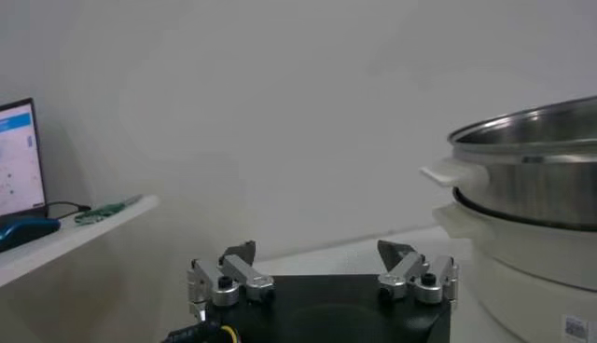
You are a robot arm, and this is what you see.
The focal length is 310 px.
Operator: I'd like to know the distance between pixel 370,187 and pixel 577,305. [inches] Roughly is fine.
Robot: Approximately 16 inches
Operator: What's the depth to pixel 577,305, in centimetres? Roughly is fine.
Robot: Approximately 26 centimetres
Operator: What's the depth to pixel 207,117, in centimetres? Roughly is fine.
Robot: Approximately 65 centimetres
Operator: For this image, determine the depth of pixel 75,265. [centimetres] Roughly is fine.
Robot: Approximately 74 centimetres
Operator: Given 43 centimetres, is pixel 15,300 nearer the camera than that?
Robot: No
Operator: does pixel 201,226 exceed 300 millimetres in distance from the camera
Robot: Yes
